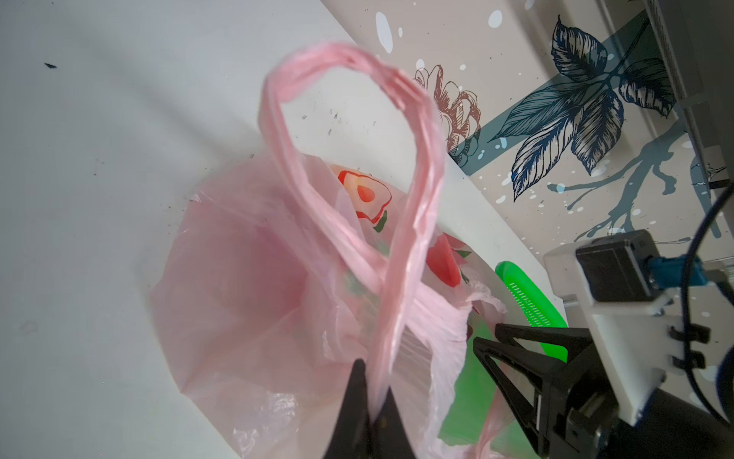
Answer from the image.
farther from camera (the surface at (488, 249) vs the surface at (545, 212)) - The surface at (545, 212)
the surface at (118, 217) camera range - 19 centimeters
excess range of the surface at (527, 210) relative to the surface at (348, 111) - 29 centimeters
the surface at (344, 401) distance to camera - 7 centimeters
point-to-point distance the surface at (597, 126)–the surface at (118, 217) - 77 centimeters
